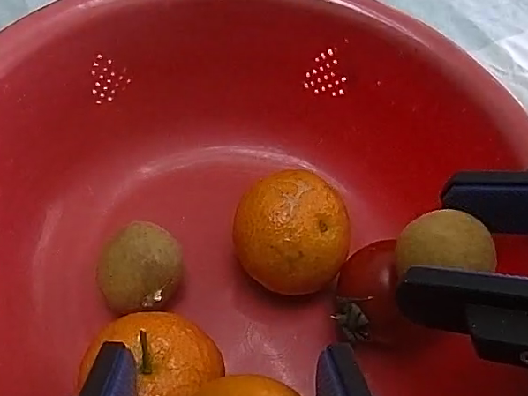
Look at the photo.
To spot the red bowl at (150,95) near the beginning of an edge-to-edge sweep of the photo, should the sweep begin at the right or left edge?

Left

If the image centre were the origin and the x-axis pointed right, would the tomato at (365,295)'s x value be negative or positive?

Positive

